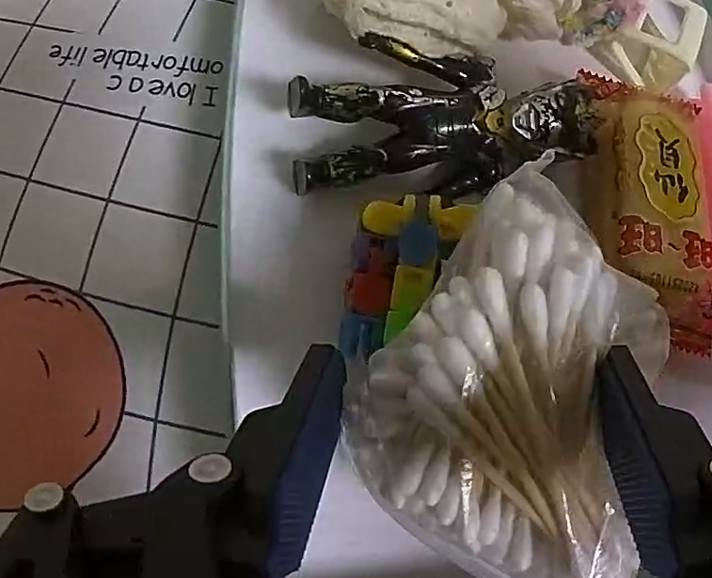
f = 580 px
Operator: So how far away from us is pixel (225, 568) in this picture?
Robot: roughly 6.8 centimetres
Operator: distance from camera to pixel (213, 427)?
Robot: roughly 15.2 centimetres
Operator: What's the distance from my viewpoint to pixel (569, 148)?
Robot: roughly 16.8 centimetres
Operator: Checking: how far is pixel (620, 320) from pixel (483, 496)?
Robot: roughly 4.6 centimetres
